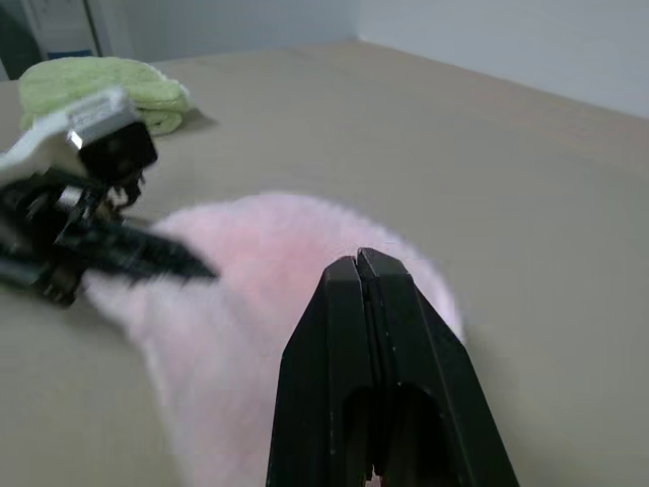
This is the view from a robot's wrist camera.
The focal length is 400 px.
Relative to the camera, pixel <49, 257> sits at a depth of 0.205 metres.
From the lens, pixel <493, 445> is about 0.055 metres away.
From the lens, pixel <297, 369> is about 0.064 metres away.
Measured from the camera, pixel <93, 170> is 0.208 metres away.
